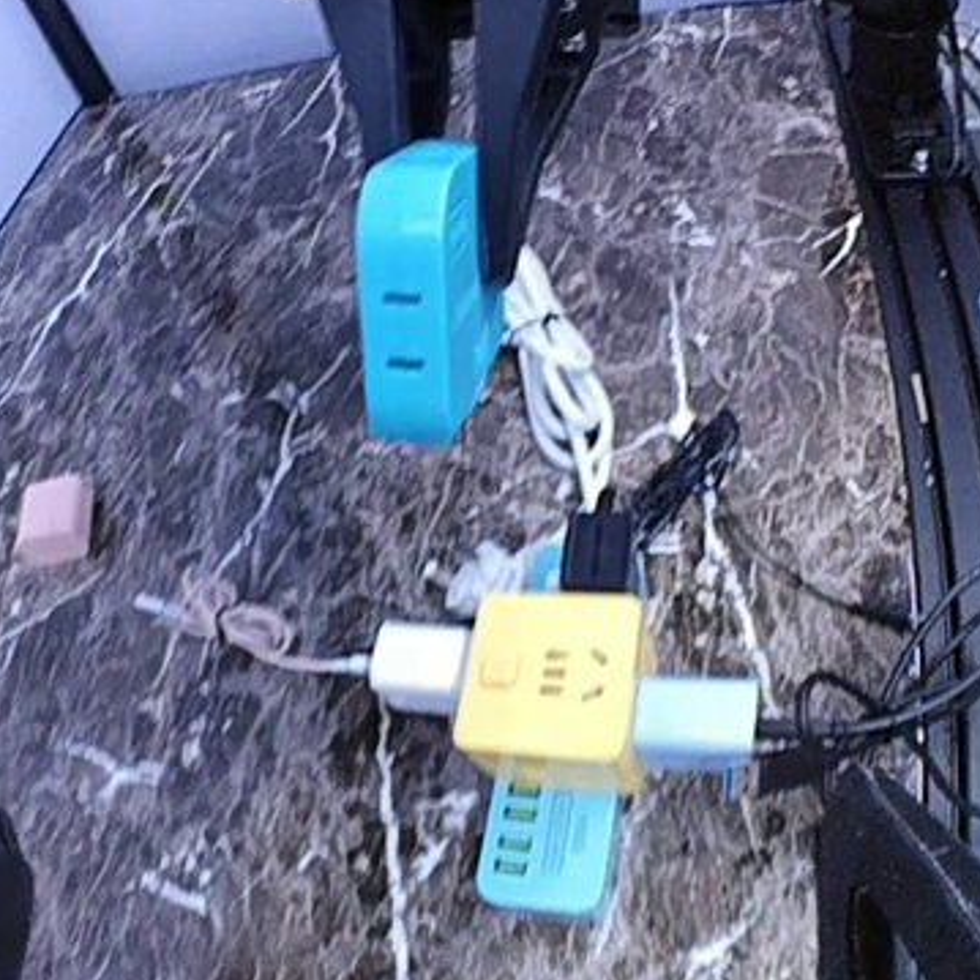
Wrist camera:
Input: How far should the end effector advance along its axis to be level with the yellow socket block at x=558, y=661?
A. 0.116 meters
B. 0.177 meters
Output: B.
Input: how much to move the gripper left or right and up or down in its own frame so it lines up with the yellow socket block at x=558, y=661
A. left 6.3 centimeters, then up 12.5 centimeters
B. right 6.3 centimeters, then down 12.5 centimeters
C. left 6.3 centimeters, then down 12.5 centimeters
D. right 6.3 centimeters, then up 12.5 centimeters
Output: B.
